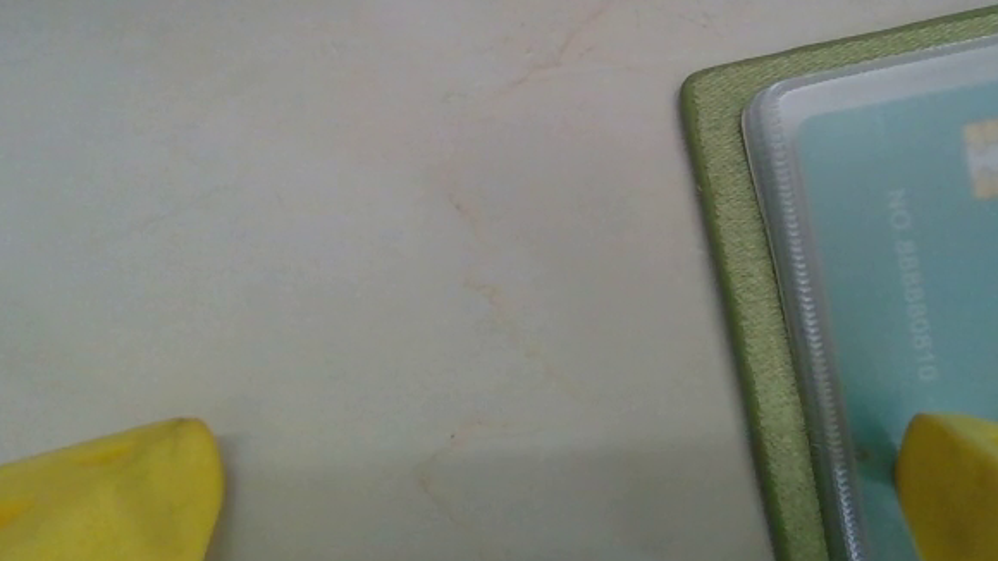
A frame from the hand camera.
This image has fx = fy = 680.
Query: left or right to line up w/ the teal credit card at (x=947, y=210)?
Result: right
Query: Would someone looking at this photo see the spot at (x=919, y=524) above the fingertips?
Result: no
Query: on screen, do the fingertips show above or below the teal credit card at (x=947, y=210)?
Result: below
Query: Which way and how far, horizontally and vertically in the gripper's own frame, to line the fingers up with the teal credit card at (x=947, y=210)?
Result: right by 55 mm; up by 30 mm
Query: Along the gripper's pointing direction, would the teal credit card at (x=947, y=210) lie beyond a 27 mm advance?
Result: no
